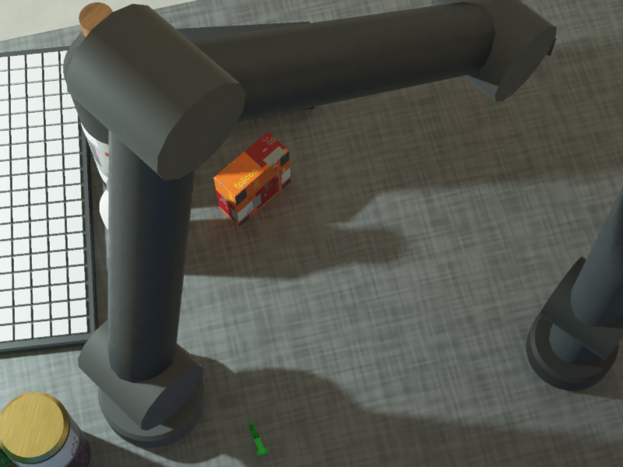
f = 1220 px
Taking 3 ft as the threshold, is the keyboard seen at 43,208 beyond it from the camera? Write 1 for yes and 0 for no. -> 1
Taking 3 ft as the threshold, is the point at 543,205 beyond it from the camera? Write 1 for yes and 0 for no. -> 1
Taking 6.3 ft as the threshold, is the can seen at 42,433 beyond it from the camera? Write 1 for yes and 0 for no. -> 0
Taking 9 ft as the threshold, is the bolt seen at 258,440 beyond it from the camera? Write 1 for yes and 0 for no. -> 0
Taking 6 ft as the threshold, is the box seen at 253,178 beyond it from the camera? Write 1 for yes and 0 for no. -> 0
Taking 8 ft as the threshold, is the point at 567,374 beyond it from the camera? Write 1 for yes and 0 for no. -> 0
The point at 97,349 is how far from the camera, in feet? -> About 3.7 ft.
